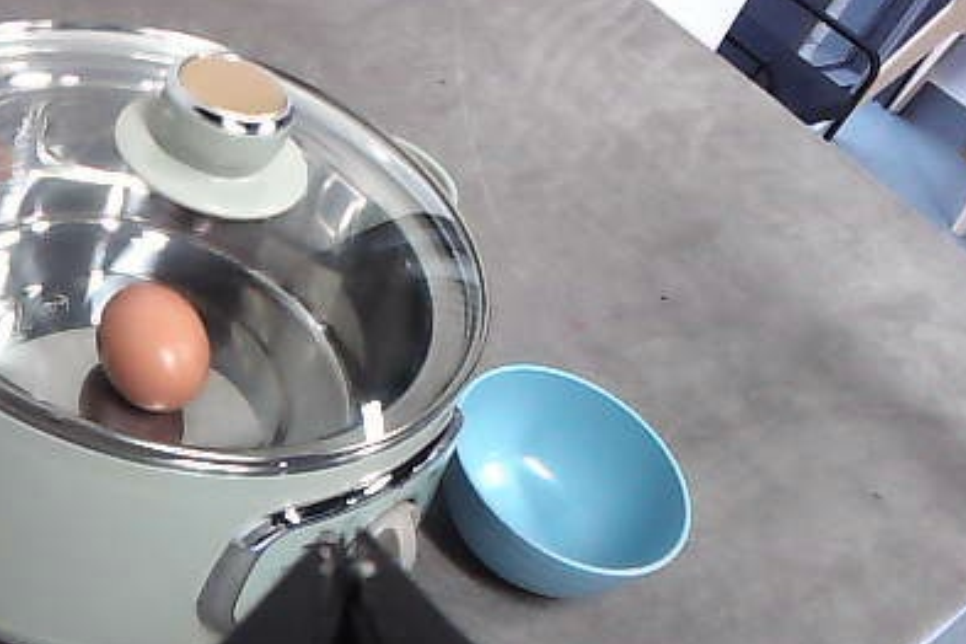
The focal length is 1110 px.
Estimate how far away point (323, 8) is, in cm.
86.4
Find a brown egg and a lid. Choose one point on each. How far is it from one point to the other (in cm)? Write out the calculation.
Brown egg: pixel (156, 347), depth ≈ 43.2 cm
Lid: pixel (35, 168), depth ≈ 45.6 cm
Difference in the image plane ≈ 9.0 cm
Depth difference = 45.6 − 43.2 = 2.4 cm
Total distance = √(difference in the image plane² + depth difference²) = √(9.0² + 2.4²) = 9.3 cm
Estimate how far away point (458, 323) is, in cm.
43.4
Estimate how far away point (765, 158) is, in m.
0.94
